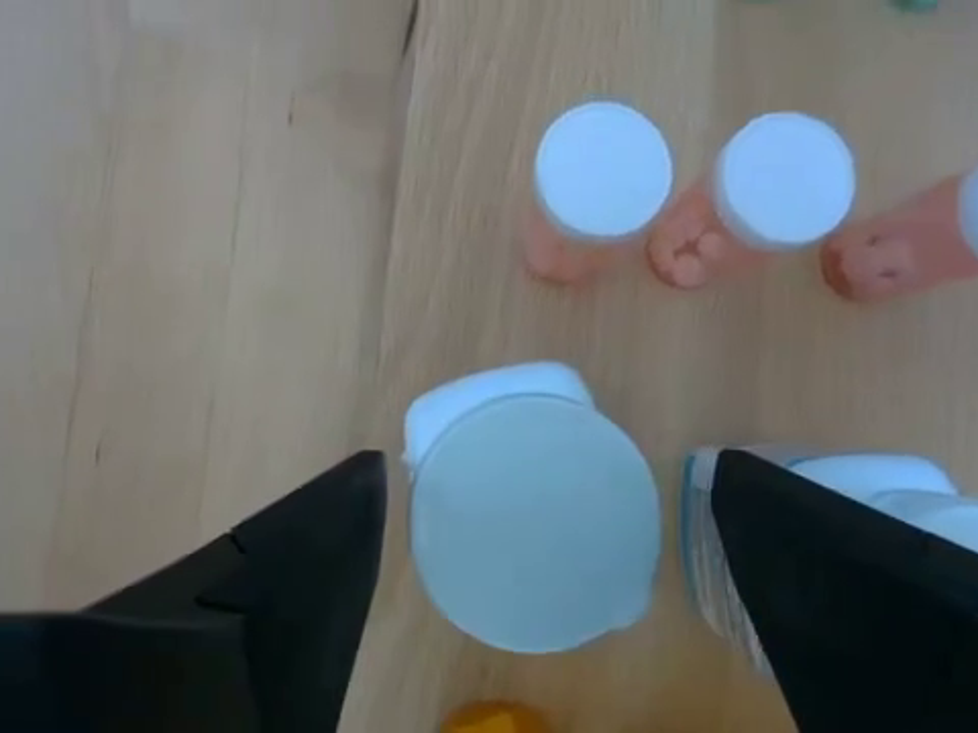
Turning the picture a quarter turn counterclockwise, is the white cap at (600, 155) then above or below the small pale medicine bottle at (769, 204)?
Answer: below
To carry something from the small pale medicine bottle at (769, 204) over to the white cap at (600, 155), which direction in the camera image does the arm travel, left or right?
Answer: left
